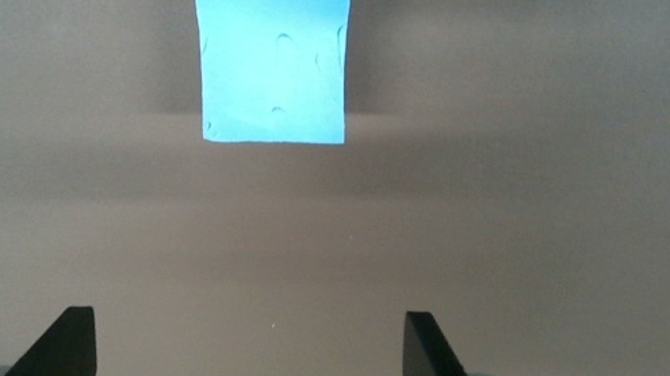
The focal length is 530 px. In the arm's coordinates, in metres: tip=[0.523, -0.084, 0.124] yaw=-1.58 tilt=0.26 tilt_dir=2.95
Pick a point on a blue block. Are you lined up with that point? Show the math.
Blue block: at (274, 33)
Going straight down, the gripper lands at: (274, 178)
Gap right in the picture ~ 0.006 m
Gap up in the picture ~ 0.087 m
Picture right, in the arm's axes = (cos(yaw), sin(yaw)) = (cos(-1.58), sin(-1.58)) = (-0.009, -1.000)
Picture up, in the arm's axes = (-sin(yaw), cos(yaw)) = (1.000, -0.009)
Move = gap right * picture right + gap up * picture up = 0.006 * (-0.009, -1.000) + 0.087 * (1.000, -0.009) = (0.087, -0.007) m
Goal = tip + move = (0.523, -0.084) + (0.087, -0.007) = (0.610, -0.091) m
Distance to move = sqrt(0.087**2 + (-0.007)**2) = 0.087 m
Lined up (within 0.02 m)? 0.087 >= 0.02, so no
